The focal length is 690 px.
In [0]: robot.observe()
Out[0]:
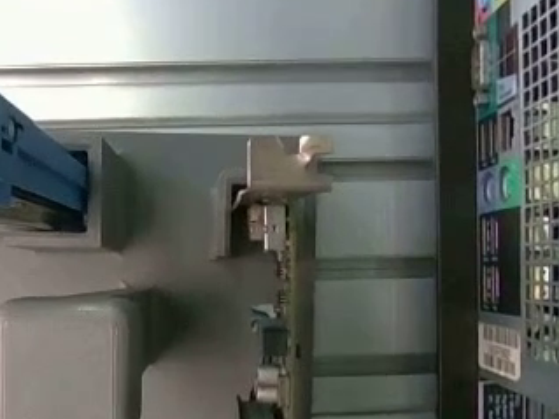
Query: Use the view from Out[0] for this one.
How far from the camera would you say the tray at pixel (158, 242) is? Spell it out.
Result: Twenty-seven centimetres.
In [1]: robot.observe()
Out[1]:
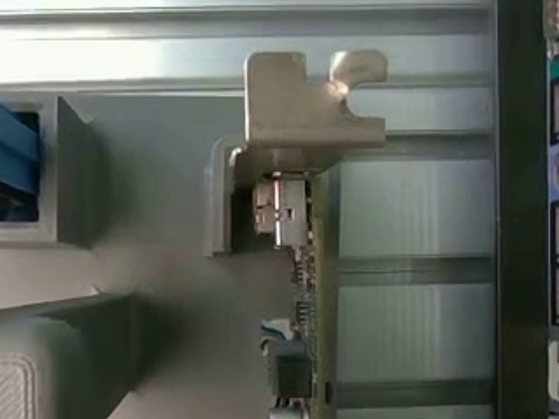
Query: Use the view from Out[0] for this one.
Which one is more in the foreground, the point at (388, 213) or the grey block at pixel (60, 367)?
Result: The grey block at pixel (60, 367).
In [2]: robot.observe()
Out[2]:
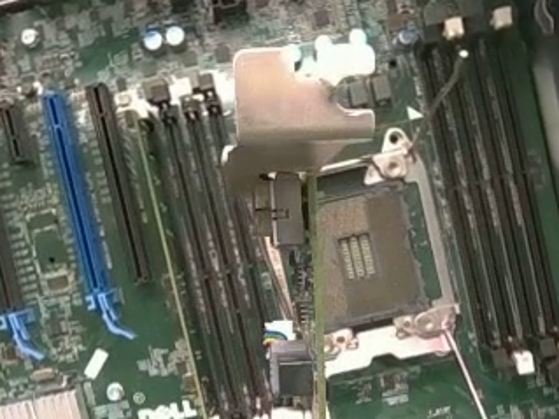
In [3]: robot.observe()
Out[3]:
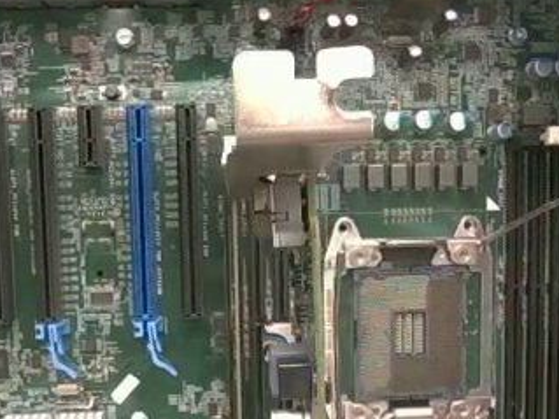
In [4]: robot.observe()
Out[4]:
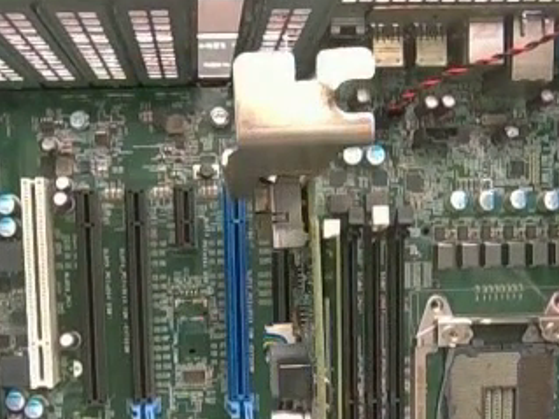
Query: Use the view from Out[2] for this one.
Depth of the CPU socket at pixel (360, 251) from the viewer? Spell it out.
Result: Thirty-one centimetres.
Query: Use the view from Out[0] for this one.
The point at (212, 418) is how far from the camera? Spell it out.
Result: Twenty-seven centimetres.
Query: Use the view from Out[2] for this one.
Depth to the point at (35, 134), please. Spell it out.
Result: Thirty-one centimetres.
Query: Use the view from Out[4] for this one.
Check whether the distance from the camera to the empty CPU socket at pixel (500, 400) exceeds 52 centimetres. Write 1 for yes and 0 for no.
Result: 0
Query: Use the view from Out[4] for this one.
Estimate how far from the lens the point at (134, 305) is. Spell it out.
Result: Twenty-eight centimetres.
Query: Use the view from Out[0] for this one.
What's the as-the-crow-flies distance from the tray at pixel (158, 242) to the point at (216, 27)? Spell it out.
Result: Nine centimetres.
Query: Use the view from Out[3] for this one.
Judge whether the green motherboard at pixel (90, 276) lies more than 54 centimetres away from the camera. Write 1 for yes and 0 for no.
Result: 0
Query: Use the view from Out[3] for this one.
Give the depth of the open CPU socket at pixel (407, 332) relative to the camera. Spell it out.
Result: Thirty centimetres.
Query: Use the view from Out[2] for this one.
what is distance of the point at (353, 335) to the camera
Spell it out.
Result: Thirty centimetres.
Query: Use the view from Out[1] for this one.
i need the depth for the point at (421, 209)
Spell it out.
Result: Twenty-three centimetres.
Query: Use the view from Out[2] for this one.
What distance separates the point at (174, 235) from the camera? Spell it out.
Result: Thirty-one centimetres.
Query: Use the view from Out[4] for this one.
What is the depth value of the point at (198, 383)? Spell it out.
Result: Twenty-nine centimetres.
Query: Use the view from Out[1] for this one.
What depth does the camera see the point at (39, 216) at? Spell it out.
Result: Eighteen centimetres.
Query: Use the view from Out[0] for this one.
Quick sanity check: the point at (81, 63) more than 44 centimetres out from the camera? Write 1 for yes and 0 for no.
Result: 0
